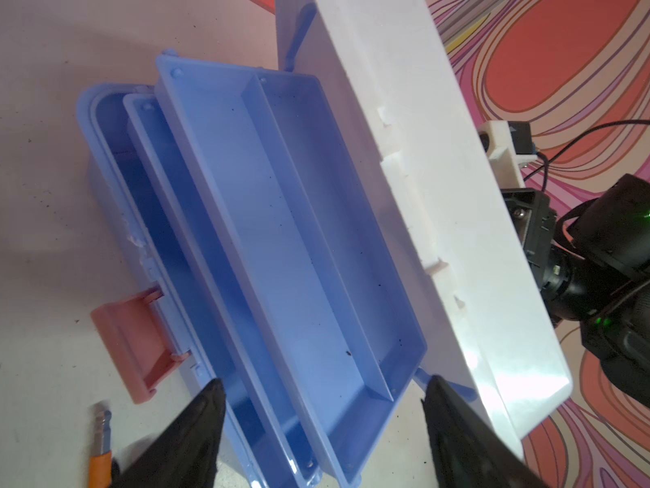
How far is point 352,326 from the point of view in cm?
16.2

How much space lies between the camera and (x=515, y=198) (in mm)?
191

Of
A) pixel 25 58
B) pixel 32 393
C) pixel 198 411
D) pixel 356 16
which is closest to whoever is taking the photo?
pixel 198 411

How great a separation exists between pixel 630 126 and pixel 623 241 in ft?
1.316

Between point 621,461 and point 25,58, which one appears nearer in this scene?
point 25,58

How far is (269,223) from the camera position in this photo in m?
0.148

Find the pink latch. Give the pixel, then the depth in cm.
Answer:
(133,347), 11.1 cm

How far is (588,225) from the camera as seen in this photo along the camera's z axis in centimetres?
23.0

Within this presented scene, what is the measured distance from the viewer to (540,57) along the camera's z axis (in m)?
0.512

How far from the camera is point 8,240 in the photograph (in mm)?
163

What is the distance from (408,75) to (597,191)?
571 millimetres

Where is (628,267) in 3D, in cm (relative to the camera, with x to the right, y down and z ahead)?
(24.1, 1.8, 21.7)

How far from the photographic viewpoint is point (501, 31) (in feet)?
1.795

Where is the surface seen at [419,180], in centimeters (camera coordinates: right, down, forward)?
(4.1, -2.6, 11.9)

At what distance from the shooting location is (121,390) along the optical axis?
0.598 feet

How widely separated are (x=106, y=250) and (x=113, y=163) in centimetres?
10.6

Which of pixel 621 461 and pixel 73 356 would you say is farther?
pixel 621 461

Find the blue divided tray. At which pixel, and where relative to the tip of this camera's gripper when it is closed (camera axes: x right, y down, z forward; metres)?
(289,236), offset (-0.019, -0.054, 0.059)

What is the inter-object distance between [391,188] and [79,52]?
273 mm
